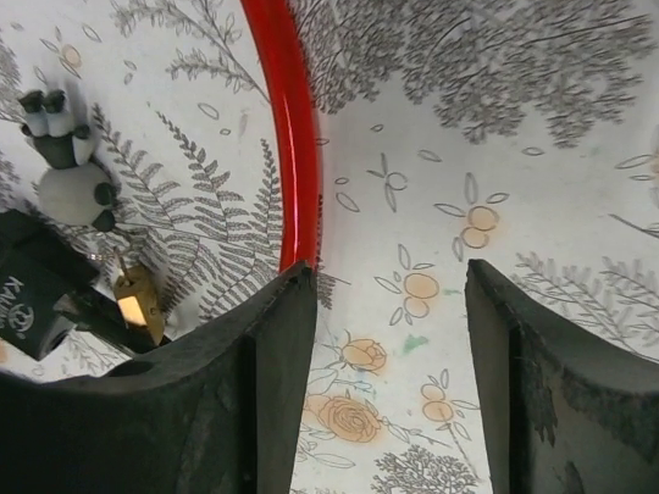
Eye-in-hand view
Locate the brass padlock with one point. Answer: 139,299
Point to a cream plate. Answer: The camera can't see the cream plate from here.
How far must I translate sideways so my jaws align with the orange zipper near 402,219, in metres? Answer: The camera can't see the orange zipper from here.
